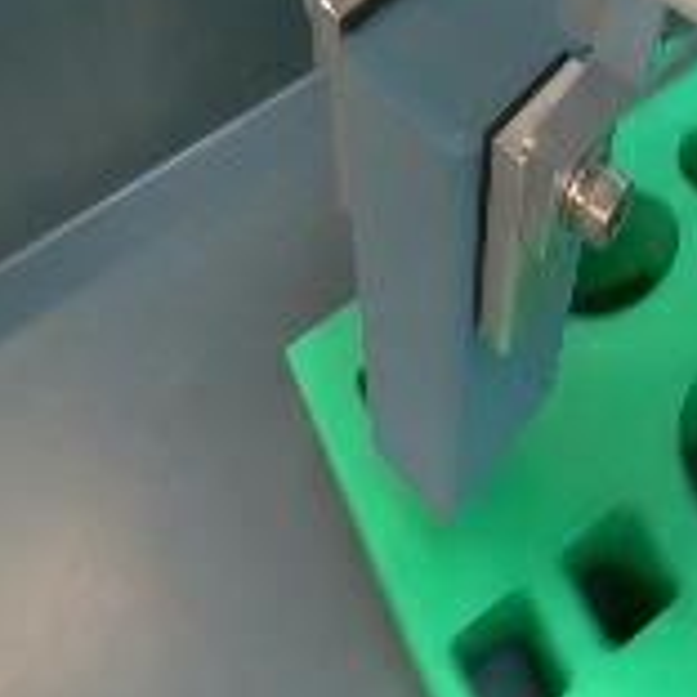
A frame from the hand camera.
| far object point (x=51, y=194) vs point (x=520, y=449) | point (x=51, y=194) |
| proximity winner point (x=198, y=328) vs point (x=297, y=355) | point (x=297, y=355) |
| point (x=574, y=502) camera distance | 21.1 cm |
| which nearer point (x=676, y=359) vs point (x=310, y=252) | point (x=676, y=359) |
